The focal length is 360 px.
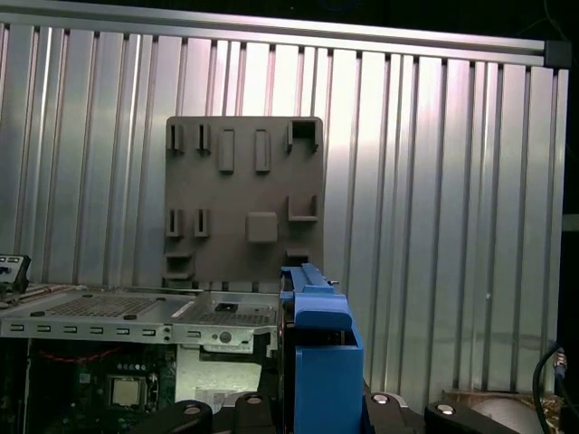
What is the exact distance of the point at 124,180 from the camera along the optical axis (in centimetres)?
47.2

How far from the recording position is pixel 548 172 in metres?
0.492

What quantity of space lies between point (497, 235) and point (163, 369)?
47.5 centimetres

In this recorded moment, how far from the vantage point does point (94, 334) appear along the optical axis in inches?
11.73

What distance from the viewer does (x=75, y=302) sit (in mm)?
359

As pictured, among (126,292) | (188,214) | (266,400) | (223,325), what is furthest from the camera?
(188,214)

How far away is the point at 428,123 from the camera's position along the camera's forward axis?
0.487 meters

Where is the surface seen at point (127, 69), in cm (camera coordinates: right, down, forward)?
(-21.8, -20.5, 47.6)

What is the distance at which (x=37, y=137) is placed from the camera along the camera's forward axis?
470 mm

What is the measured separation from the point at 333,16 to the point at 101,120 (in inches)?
42.82

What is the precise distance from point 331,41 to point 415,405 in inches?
19.93

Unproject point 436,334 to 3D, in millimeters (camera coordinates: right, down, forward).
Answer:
(198, 153, 480)

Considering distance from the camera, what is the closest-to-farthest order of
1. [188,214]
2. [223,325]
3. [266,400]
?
[266,400], [223,325], [188,214]

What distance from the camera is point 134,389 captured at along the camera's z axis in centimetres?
44.4

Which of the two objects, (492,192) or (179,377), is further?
(492,192)

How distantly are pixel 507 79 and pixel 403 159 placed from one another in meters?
0.186

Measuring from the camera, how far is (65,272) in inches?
18.37

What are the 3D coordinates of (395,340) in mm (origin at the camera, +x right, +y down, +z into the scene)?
(142, 160, 479)

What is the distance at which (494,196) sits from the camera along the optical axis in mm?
488

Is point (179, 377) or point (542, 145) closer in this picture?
point (179, 377)

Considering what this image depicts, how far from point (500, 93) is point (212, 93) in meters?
0.398

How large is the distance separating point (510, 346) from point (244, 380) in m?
0.382

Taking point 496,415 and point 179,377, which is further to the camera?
point 496,415
